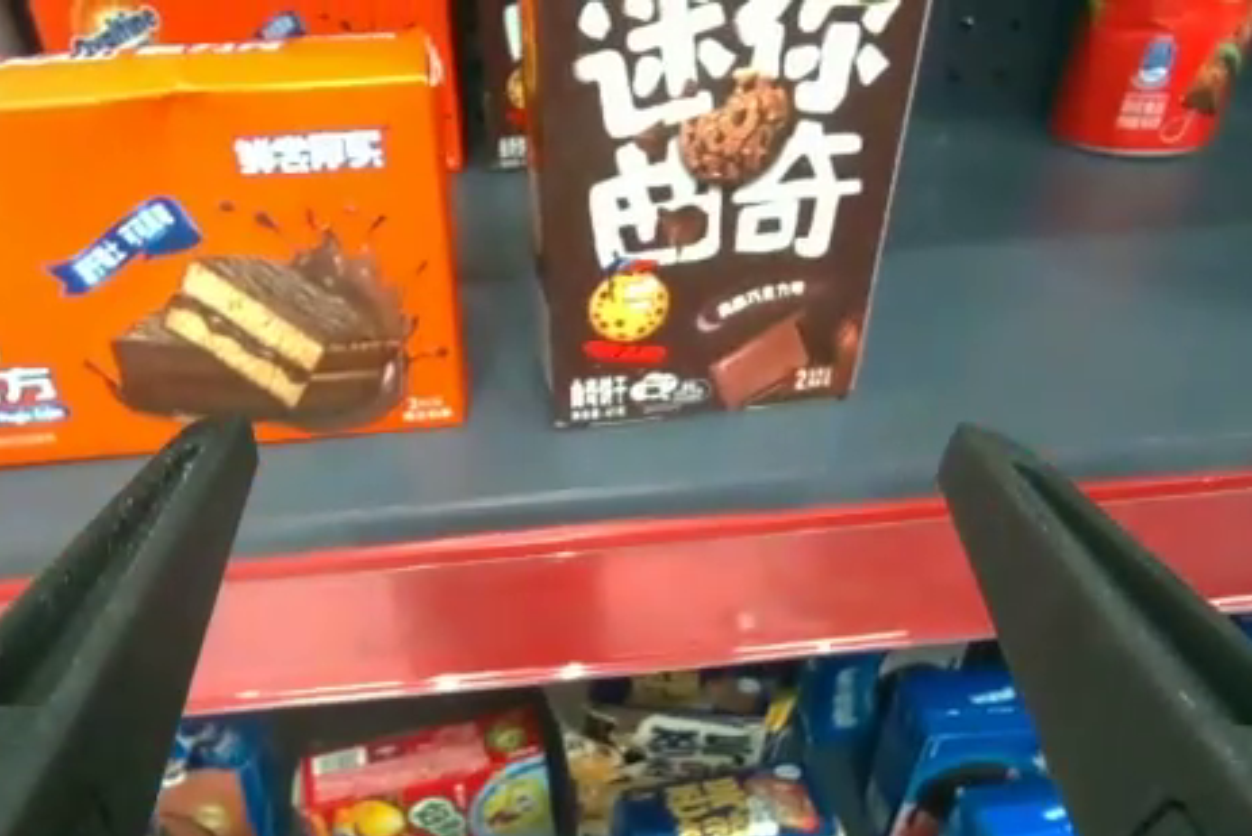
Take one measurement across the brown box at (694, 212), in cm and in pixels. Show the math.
Physical span ≈ 9.2 cm
Edges: (539, 212), (885, 212)
Apparent span = 885 − 539 = 346 px
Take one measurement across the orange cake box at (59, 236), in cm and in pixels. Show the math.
Physical span ≈ 10.7 cm
Edges: (45, 59), (78, 455)
Apparent span = √((78 − 45)² + (455 − 59)²) = 397 px
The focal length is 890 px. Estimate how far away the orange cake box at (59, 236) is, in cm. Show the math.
Depth = focal length × physical span ÷ apparent span = 890 × 10.7 ÷ 397 = 24.0 cm
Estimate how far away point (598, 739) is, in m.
0.510
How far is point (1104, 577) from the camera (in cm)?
9.4
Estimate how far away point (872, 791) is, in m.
0.584
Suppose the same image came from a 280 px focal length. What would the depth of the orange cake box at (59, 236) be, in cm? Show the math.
Depth = focal length × physical span ÷ apparent span = 280 × 10.7 ÷ 397 = 7.5 cm
